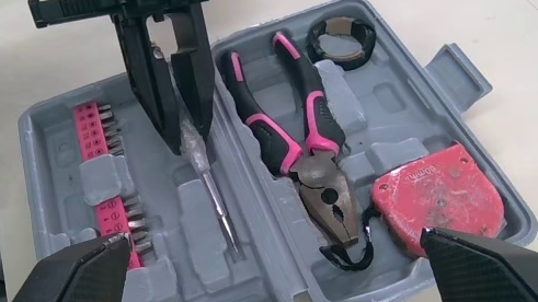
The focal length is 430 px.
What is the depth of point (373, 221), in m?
0.224
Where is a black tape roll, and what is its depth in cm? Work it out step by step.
Pixel: (344, 25)
Opposite edges: (308, 32), (373, 50)
Span in the image = sqrt((373 - 308)^2 + (50 - 32)^2) = 67 px
Real span: about 4.4 cm
Depth = focal length * real span / span in the image = 430 * 4.4 / 67 = 28.2 cm
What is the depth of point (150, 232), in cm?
23.5
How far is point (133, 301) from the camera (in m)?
0.213
